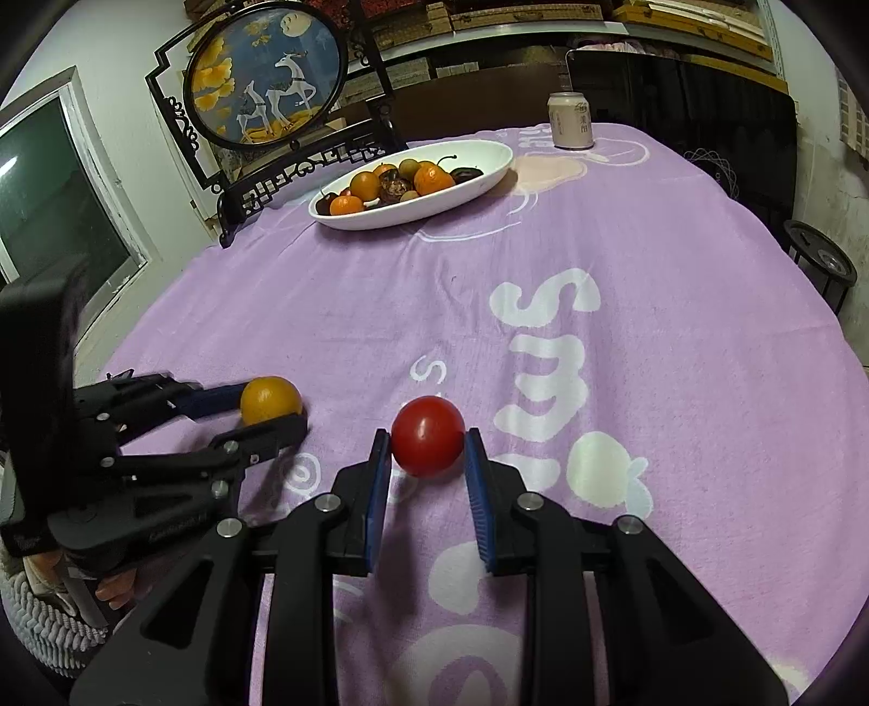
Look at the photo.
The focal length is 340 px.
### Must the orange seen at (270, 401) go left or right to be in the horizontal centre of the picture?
Right.

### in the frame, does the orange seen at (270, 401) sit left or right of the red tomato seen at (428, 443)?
Left.

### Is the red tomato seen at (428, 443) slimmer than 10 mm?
No.

